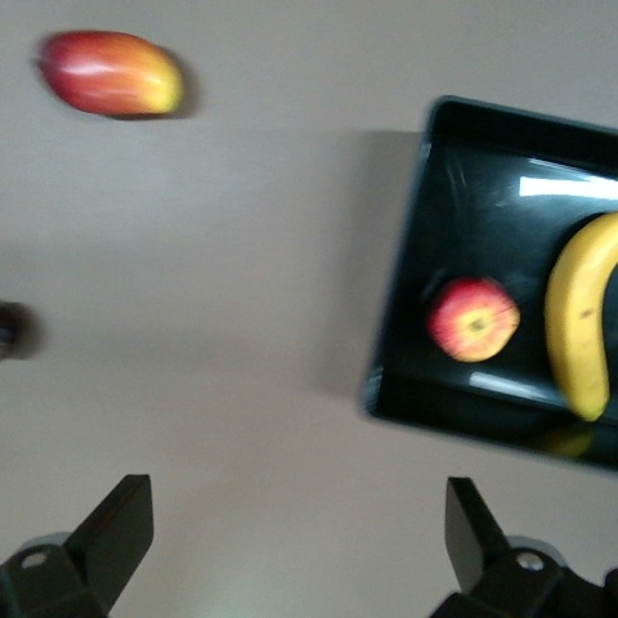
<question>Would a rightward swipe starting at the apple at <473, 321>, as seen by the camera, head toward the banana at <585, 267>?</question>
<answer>Yes</answer>
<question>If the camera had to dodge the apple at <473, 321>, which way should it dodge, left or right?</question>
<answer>Left</answer>
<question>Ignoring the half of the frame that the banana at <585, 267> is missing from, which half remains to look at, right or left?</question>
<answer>Right</answer>
